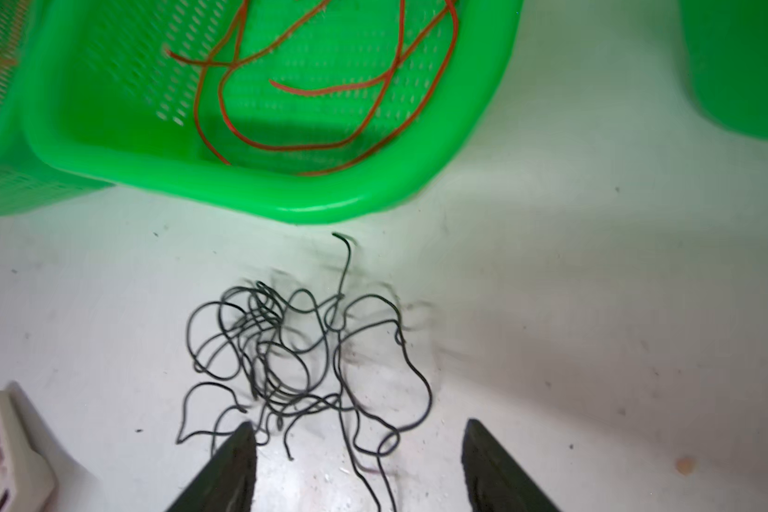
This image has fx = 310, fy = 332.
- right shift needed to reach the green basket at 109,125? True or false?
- false
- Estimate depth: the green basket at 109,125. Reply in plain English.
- The depth at the green basket at 109,125 is 8.4 inches.
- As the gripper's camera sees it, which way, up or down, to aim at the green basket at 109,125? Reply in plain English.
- To aim directly at the green basket at 109,125, the end effector must shift, in its own camera frame, up.
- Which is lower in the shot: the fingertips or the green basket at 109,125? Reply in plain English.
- In the shot, the fingertips appear lower than the green basket at 109,125.
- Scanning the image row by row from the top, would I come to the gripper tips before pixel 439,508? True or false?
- True.
